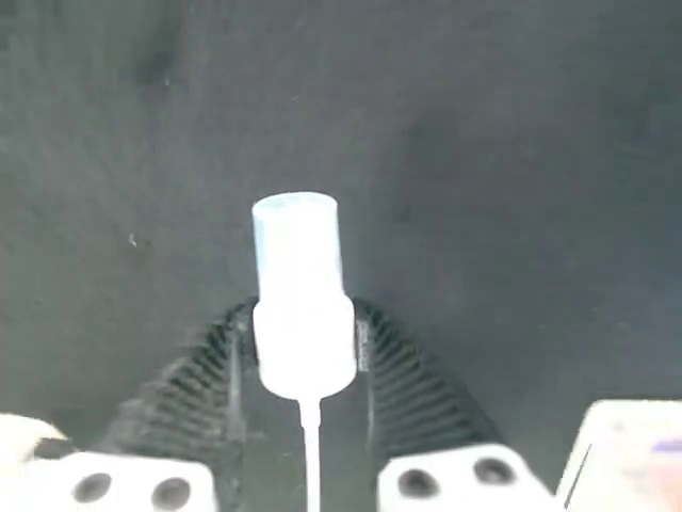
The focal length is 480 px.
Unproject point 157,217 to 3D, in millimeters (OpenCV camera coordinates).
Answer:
(-60, -11, 163)

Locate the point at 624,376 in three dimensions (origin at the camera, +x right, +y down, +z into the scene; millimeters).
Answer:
(125, 54, 209)

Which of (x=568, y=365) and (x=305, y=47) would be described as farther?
(x=568, y=365)

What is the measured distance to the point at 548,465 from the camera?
22.4cm

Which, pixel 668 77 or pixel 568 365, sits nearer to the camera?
pixel 668 77

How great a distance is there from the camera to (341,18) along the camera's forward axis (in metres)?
0.14

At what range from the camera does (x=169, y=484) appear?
7.4 cm

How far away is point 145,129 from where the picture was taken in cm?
15.2

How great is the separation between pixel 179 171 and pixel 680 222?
18.4 cm

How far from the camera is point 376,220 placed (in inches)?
6.72

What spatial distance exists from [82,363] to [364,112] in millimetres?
137

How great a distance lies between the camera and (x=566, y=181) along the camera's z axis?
0.564 ft

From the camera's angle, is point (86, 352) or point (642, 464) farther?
point (642, 464)

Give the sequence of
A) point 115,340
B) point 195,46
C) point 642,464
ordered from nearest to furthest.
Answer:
1. point 195,46
2. point 115,340
3. point 642,464

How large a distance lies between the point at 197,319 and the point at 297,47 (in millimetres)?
101

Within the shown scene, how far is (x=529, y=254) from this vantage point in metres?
0.18

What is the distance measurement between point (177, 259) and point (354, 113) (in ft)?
0.26

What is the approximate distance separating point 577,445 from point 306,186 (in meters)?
0.17

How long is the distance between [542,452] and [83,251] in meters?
0.21

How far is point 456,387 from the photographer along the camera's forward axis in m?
0.10

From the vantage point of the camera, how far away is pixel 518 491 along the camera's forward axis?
7.3 cm

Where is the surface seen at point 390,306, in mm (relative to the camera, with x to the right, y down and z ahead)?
(21, 22, 185)

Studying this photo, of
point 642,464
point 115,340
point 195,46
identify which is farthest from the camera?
point 642,464
